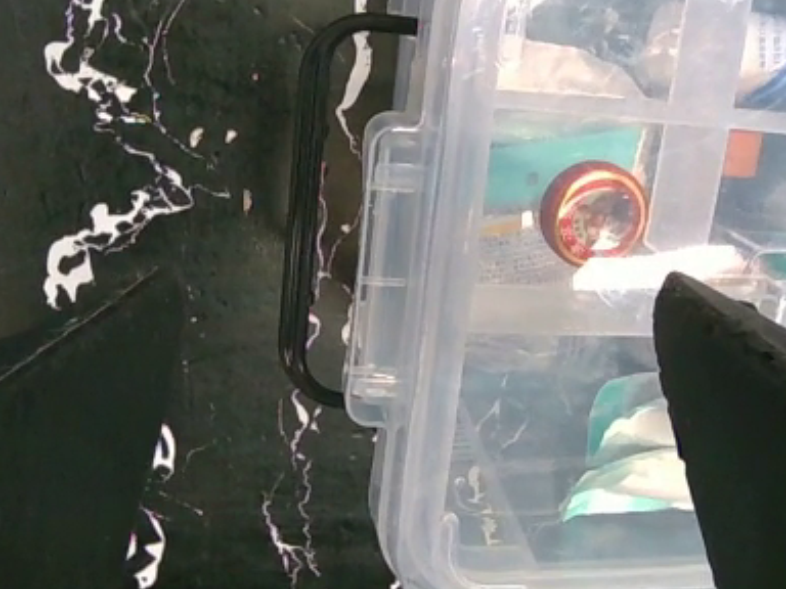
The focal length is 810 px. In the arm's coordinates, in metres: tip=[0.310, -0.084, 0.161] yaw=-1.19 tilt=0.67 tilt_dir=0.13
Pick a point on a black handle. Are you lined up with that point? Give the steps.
Black handle: at (314, 68)
Where the gripper would land if lowered vertically: (394, 240)
Offset right in the image: about -0.011 m
Offset up in the image: about 0.027 m
Image right, in the arm's axes = (cos(yaw), sin(yaw)) = (cos(-1.19), sin(-1.19)) = (0.372, -0.928)
Image up, in the arm's axes = (-sin(yaw), cos(yaw)) = (0.928, 0.372)
Move = offset right * image right + offset up * image up = -0.011 * (0.372, -0.928) + 0.027 * (0.928, 0.372) = (0.021, 0.020) m
Goal = tip + move = (0.310, -0.084) + (0.021, 0.020) = (0.331, -0.064) m
Length of the move = sqrt(0.021^2 + 0.020^2) = 0.029 m
Lined up (within 0.02 m)? 0.029 >= 0.02, so no
